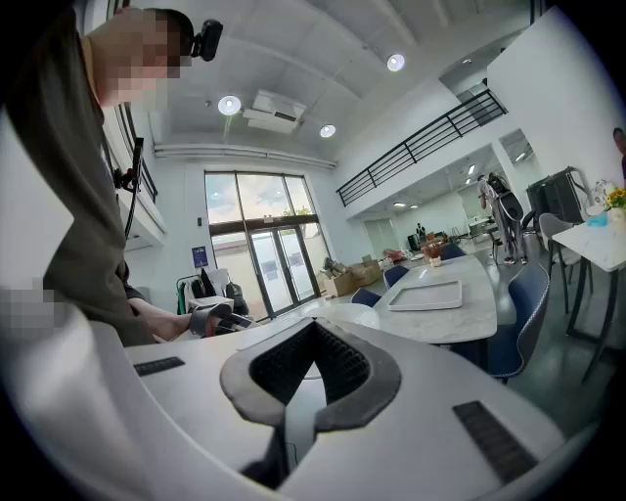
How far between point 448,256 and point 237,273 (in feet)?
12.741

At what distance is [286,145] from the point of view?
4425mm

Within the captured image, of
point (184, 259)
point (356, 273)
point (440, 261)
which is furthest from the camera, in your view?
point (356, 273)

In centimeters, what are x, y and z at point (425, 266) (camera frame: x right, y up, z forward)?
(106.5, -19.8, 122.9)

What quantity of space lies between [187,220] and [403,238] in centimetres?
843.5

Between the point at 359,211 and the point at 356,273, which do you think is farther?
the point at 359,211

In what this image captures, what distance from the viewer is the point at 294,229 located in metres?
4.566

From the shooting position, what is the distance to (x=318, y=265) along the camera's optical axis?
471.4 cm

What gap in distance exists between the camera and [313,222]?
5.000 meters

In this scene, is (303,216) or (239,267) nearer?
(239,267)

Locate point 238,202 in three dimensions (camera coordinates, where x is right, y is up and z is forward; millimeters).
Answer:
(-2122, 1212, 3709)

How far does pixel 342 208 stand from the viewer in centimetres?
560.3

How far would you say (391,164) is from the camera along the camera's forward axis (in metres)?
3.884

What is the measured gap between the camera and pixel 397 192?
4.045m

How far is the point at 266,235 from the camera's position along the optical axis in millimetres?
3976

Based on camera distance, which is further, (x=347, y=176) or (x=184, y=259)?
(x=347, y=176)

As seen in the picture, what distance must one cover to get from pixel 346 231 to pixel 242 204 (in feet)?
11.944

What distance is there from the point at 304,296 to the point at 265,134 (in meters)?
5.189

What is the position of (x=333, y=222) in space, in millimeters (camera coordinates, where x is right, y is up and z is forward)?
(621, 833, 5154)

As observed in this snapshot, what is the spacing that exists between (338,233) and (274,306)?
3.192 m

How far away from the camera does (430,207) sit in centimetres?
551.9

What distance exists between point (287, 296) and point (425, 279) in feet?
11.565

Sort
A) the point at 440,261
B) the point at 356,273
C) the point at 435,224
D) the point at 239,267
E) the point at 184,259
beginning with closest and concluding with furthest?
1. the point at 440,261
2. the point at 184,259
3. the point at 239,267
4. the point at 356,273
5. the point at 435,224
